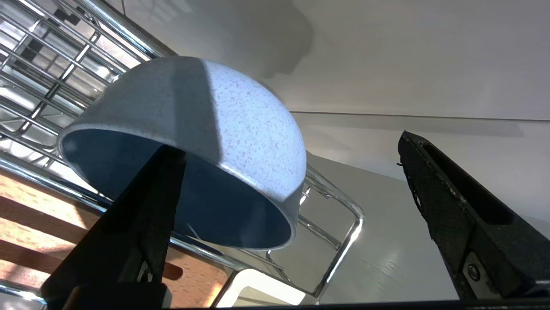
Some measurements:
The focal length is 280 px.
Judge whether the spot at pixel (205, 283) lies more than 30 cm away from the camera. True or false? False.
